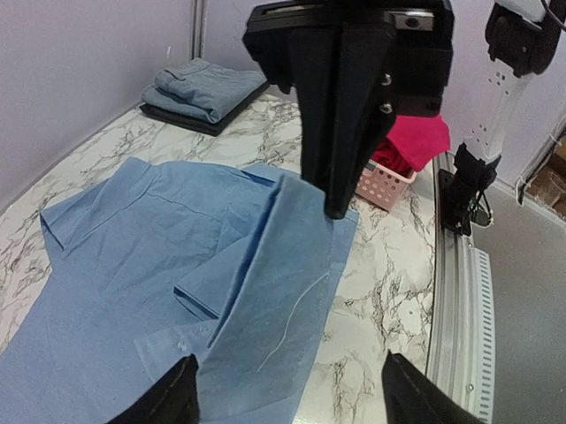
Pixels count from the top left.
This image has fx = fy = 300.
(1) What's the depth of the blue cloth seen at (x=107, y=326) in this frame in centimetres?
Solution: 29.2 centimetres
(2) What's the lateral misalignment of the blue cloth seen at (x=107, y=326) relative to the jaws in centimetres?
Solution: left: 21.5 centimetres
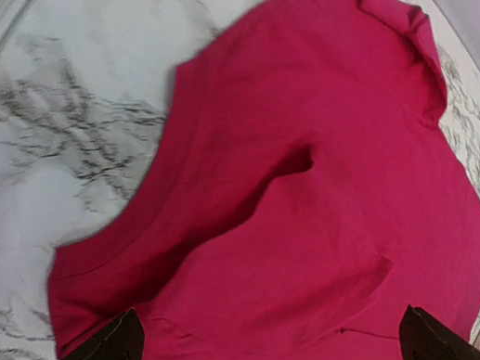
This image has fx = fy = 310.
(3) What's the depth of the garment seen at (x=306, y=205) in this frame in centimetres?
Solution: 24.2 centimetres
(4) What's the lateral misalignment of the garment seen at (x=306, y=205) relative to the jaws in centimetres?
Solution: right: 2.8 centimetres
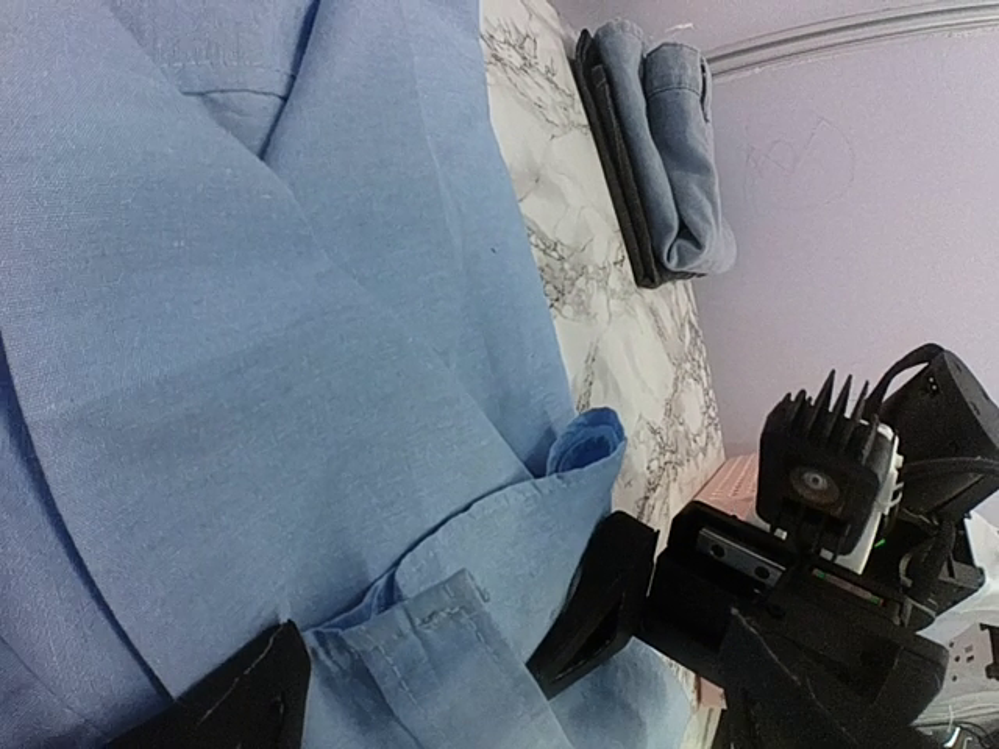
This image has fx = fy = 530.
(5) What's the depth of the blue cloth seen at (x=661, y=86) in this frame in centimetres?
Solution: 35.2 centimetres
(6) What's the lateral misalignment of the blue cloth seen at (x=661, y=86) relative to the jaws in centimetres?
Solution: right: 11.5 centimetres
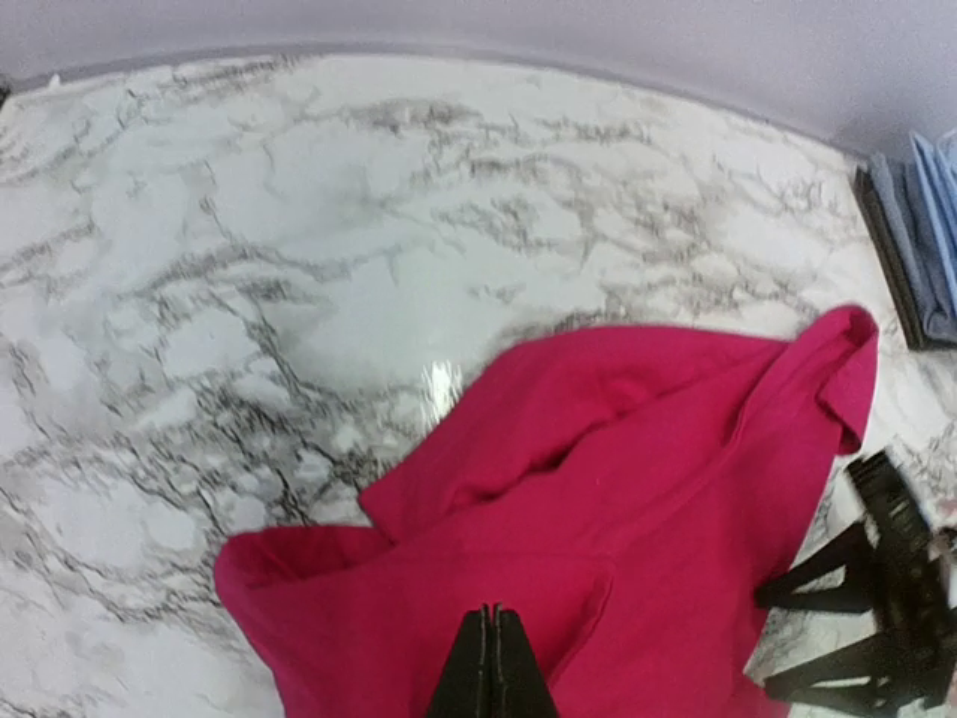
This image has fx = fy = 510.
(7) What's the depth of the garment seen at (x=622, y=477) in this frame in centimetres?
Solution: 23.9 centimetres
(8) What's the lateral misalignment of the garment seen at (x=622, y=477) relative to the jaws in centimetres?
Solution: right: 6.5 centimetres
